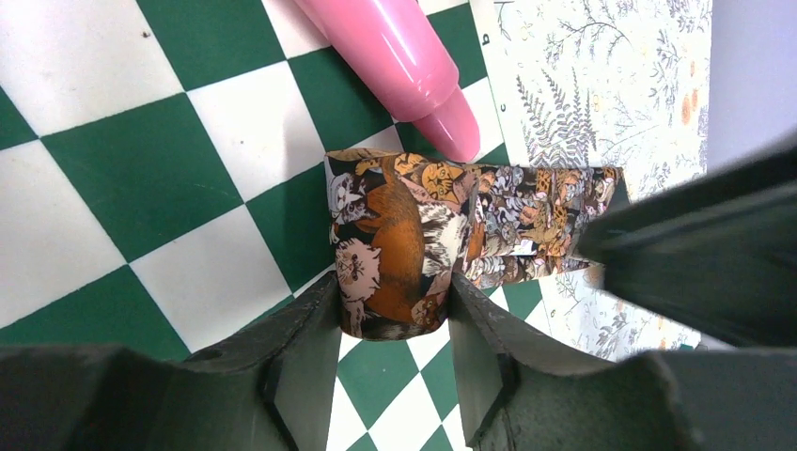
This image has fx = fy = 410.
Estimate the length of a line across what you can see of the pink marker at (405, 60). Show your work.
Real size ≈ 3.0 cm
Edge pixels: (371, 90), (435, 35)
Size in the image = √((435 − 371)² + (90 − 35)²) = 84 px
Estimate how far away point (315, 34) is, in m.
0.146
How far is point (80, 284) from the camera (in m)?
0.105
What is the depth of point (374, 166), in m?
0.120
